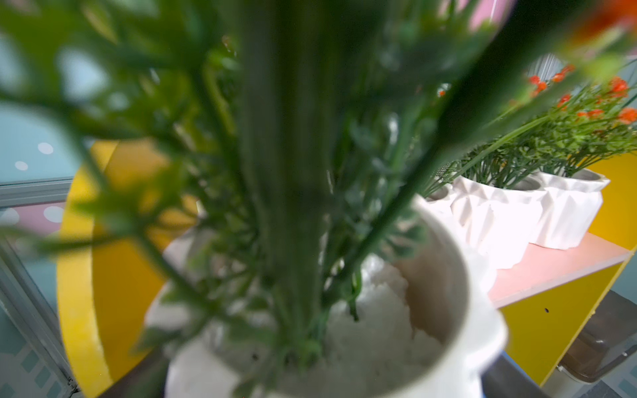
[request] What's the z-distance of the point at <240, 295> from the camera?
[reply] 6.1 cm.
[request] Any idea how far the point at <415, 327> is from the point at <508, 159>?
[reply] 21.5 cm.
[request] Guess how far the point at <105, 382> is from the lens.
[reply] 9.4 cm.
